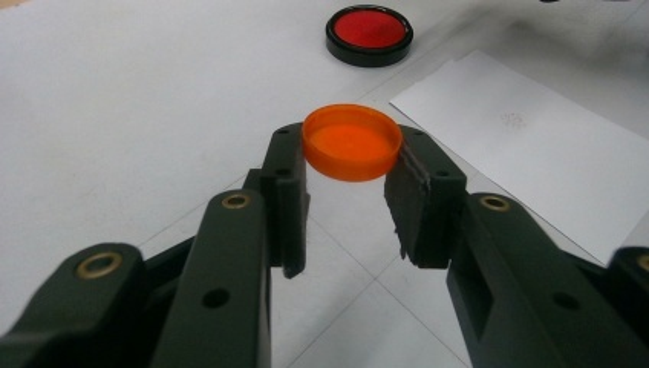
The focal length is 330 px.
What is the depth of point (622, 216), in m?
0.180
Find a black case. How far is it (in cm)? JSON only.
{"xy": [368, 29], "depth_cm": 26.0}
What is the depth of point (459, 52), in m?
0.265
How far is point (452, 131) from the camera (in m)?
0.215
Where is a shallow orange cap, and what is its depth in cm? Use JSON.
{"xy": [352, 141], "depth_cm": 10.9}
